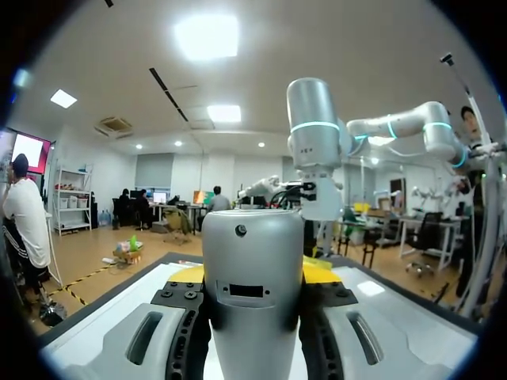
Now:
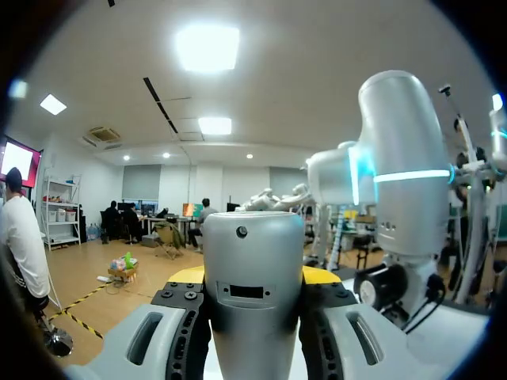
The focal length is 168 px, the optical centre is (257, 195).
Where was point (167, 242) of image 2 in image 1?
[176, 228]
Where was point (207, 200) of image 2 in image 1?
[218, 188]
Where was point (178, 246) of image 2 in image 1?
[186, 232]
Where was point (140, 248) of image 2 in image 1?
[150, 234]
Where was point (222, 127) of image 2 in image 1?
[231, 115]
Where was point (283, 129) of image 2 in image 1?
hidden
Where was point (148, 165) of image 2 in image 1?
[161, 154]
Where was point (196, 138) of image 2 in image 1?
[207, 126]
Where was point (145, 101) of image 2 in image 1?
[153, 91]
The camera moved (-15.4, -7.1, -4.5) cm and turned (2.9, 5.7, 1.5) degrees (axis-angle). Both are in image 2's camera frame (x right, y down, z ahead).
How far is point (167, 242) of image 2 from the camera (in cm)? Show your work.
In image 1: (176, 228)
Lens distortion: too large to triangulate
Estimated depth ≈ 305.4 cm
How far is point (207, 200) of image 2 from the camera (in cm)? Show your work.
In image 1: (218, 188)
Lens distortion: small
Without the rotation = (218, 188) rotated by (-2.9, -5.7, -1.5) degrees = (200, 198)
Disparity in x = 200 - 207 = -7 px, too small to triangulate
Estimated depth ≈ 391.2 cm
